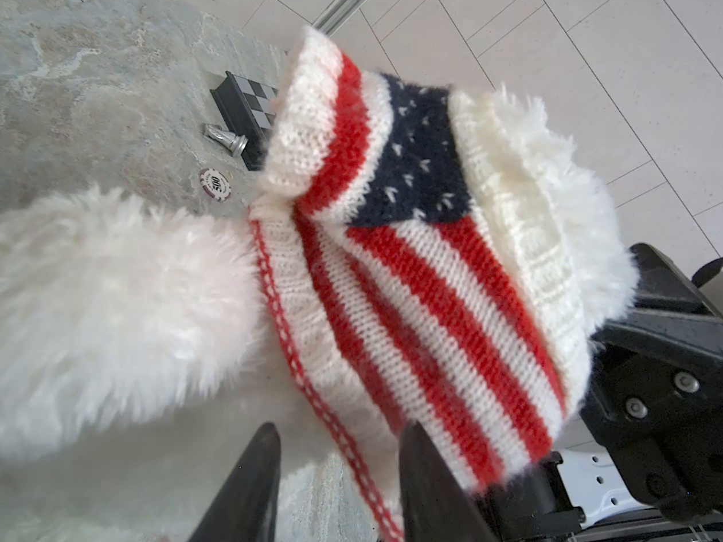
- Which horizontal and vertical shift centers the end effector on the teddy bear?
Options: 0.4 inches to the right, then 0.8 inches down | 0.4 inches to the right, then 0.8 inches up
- 0.4 inches to the right, then 0.8 inches up
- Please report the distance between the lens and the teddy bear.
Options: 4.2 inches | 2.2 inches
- 4.2 inches
